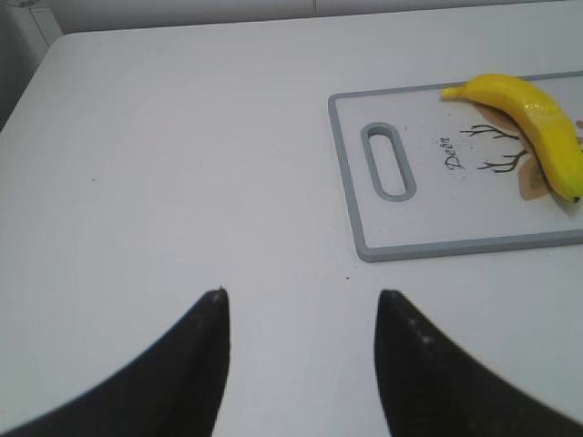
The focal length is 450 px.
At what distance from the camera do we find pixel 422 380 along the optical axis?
0.084 m

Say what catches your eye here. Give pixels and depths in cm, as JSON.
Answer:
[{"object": "cutting board", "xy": [428, 237], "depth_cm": 40.0}]

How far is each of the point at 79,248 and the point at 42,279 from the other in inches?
1.57

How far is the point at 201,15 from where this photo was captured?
0.692 metres

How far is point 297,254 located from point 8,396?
247mm

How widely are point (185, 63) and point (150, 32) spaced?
10.8 cm

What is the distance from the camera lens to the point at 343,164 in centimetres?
46.4

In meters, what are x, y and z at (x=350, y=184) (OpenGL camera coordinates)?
(0.056, 0.021, -0.445)

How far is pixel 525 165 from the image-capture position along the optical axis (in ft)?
1.462

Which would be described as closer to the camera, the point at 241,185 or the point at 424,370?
the point at 424,370

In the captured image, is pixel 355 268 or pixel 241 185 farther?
pixel 241 185

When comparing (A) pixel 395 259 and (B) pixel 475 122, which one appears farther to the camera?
(B) pixel 475 122

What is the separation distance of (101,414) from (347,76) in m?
0.545

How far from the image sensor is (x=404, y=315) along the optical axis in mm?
101

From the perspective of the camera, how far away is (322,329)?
35.7 cm

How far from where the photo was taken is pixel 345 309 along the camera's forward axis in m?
0.366

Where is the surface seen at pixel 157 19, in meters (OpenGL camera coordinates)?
(-0.211, 0.286, -0.696)

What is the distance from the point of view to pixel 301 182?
0.457 metres
